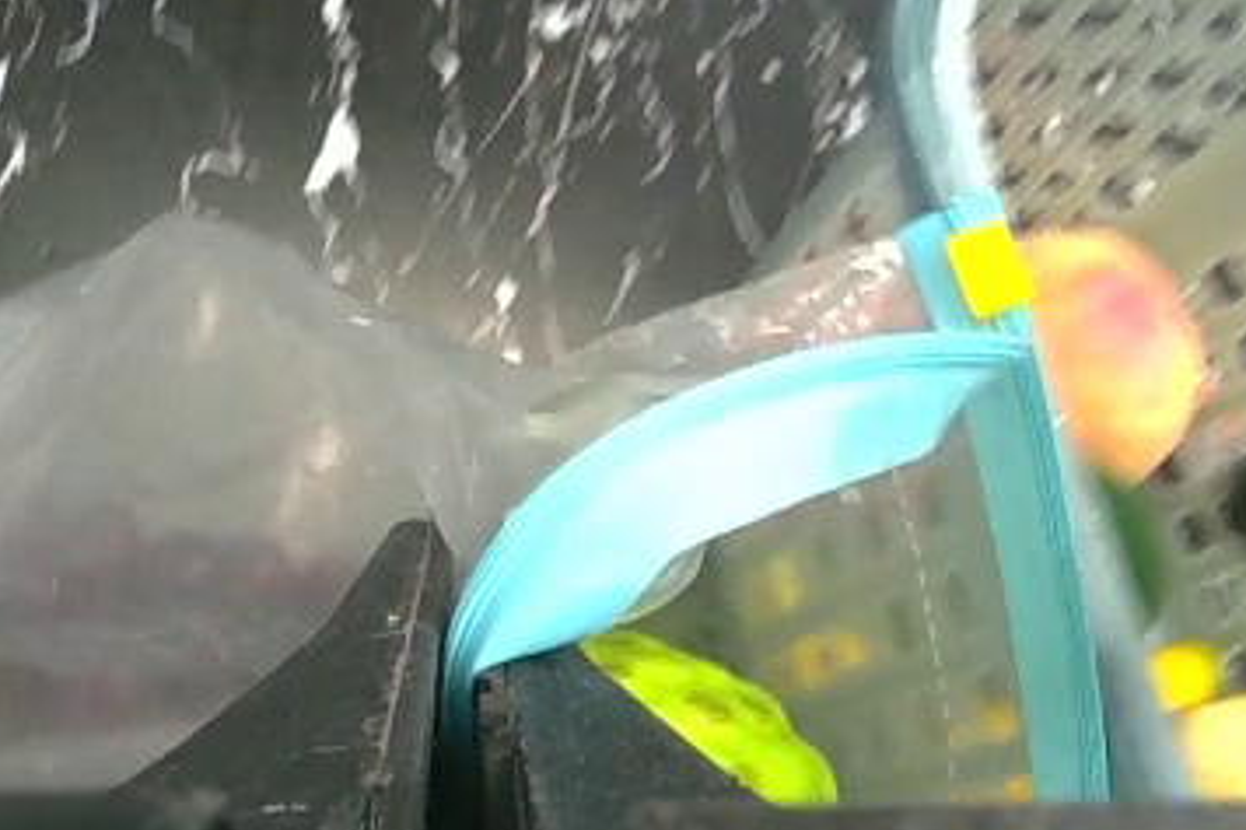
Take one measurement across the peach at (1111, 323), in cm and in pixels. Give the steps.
Actual span ≈ 7.1 cm
Opposite edges: (1076, 233), (1165, 457)
Span in pixels = sqrt((1165 - 1076)^2 + (457 - 233)^2) = 241 px
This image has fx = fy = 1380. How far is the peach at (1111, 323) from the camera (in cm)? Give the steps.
Distance from the camera = focal length * actual span / span in pixels = 1380 * 7.1 / 241 = 40.7 cm
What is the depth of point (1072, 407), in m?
0.383
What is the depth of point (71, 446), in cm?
24.1
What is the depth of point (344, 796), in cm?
7.9
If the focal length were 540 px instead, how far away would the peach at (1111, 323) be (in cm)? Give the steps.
Distance from the camera = focal length * actual span / span in pixels = 540 * 7.1 / 241 = 15.9 cm
